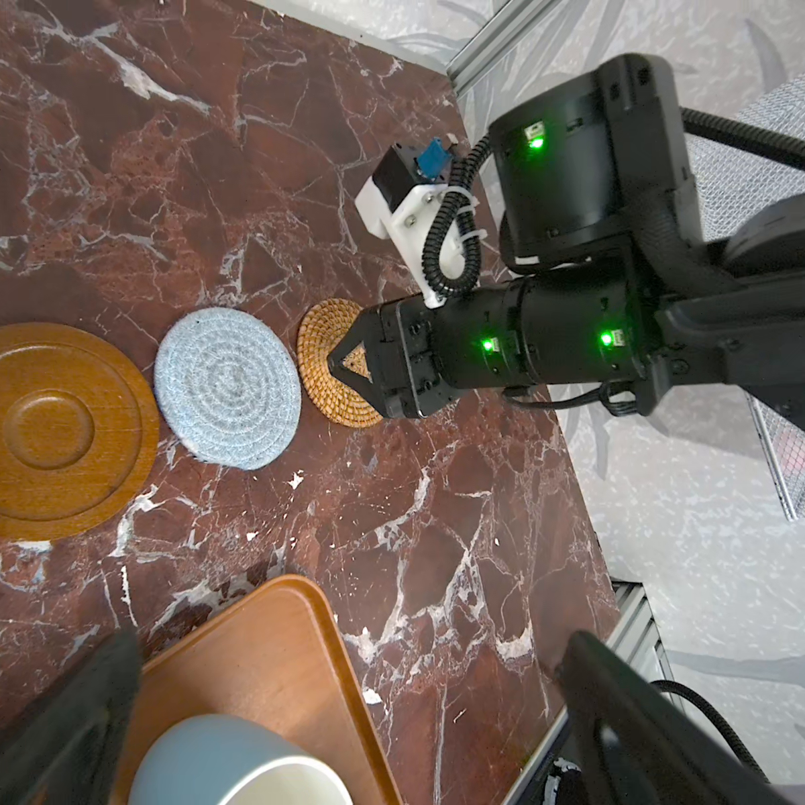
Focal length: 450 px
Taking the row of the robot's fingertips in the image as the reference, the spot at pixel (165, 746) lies below it.
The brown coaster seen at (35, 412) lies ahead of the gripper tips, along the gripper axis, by 15.4 centimeters.
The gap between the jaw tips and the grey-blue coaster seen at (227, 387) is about 24.0 centimeters.
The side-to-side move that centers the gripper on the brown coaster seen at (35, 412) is 16.5 centimeters to the left.
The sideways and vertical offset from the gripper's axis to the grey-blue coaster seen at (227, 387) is 8.0 centimeters to the left and 4.4 centimeters down.
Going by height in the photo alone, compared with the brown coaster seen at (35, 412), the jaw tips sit lower.
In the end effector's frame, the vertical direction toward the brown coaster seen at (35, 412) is down.
